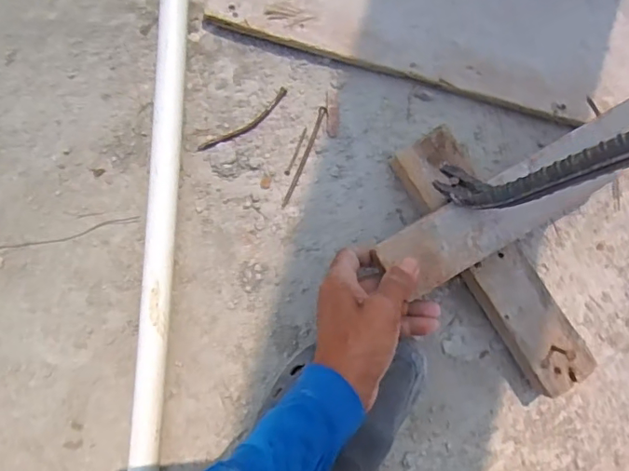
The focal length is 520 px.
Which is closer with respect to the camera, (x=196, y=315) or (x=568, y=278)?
(x=196, y=315)

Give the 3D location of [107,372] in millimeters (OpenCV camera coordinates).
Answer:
(-179, 119, 443)

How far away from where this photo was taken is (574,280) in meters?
0.537

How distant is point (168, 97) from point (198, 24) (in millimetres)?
84

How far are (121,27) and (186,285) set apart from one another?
0.797 ft

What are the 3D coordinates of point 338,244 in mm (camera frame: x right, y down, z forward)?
(22, 8, 490)

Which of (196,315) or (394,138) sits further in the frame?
(394,138)

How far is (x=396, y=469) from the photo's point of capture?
487 millimetres

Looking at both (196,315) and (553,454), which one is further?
(553,454)

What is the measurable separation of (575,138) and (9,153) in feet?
1.611

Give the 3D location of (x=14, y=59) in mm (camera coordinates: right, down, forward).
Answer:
(-267, -157, 452)

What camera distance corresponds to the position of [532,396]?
51.4cm

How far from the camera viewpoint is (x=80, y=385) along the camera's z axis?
0.443m

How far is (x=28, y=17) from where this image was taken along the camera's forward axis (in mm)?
454

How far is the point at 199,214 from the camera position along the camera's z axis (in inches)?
18.60

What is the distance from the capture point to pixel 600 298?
53.9cm

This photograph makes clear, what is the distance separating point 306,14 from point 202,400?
36.7 cm

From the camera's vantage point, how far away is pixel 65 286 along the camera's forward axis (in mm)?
446

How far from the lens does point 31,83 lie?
1.492 ft

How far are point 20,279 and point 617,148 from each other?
45.4cm

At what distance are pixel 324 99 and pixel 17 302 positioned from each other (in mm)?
332
